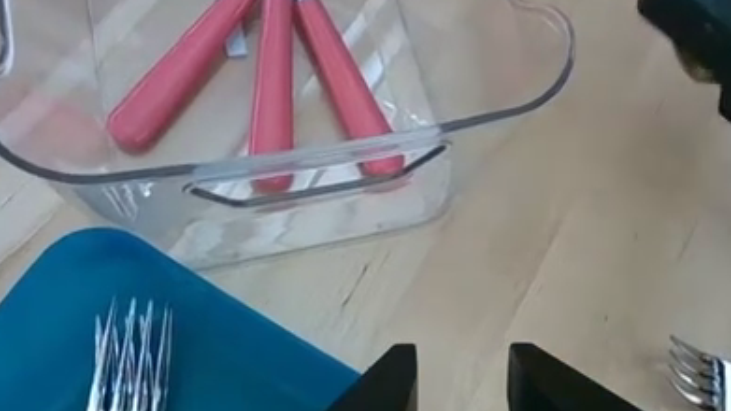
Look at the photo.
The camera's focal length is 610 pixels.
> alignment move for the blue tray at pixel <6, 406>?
left by 0.140 metres / down by 0.056 metres
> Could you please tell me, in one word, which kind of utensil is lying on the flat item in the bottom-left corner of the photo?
Forks
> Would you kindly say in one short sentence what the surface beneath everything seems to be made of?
It seems to be made of light-coloured wood.
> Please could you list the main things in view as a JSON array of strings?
["clear container", "pink-handled utensils", "blue tray", "forks", "tabletop", "black gripper fingers"]
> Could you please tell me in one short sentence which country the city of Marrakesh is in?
Marrakesh is in Morocco.
